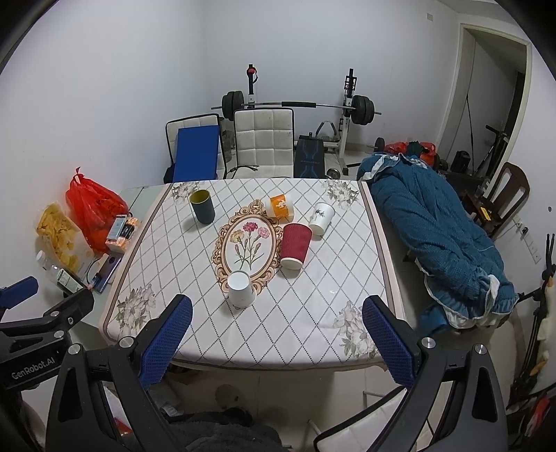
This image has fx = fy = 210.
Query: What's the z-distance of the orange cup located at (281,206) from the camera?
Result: about 27.3 in
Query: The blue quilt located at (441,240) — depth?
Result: about 40.5 in
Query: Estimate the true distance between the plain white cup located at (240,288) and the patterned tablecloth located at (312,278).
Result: about 8.5 in
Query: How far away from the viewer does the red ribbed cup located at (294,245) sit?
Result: about 23.0 in
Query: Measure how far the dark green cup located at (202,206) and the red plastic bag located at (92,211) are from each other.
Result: about 18.6 in
